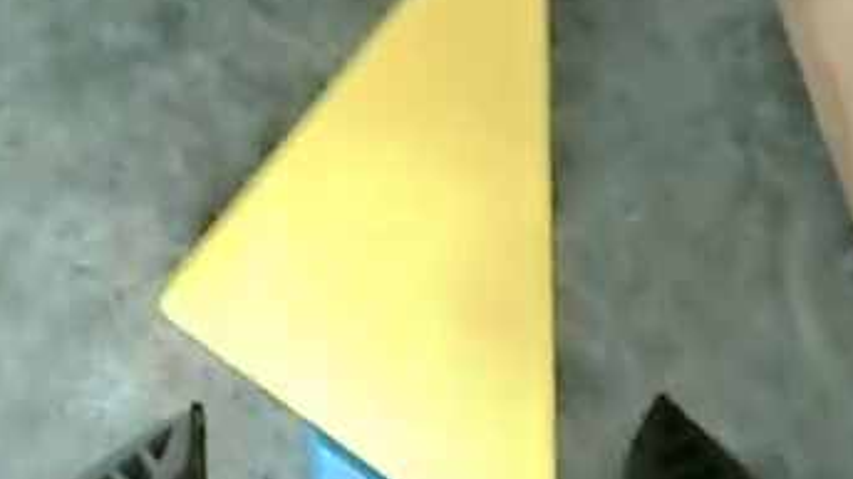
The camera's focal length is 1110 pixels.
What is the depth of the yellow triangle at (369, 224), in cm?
14.6
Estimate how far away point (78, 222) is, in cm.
16.5
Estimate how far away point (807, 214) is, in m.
0.157
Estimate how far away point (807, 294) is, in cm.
16.0
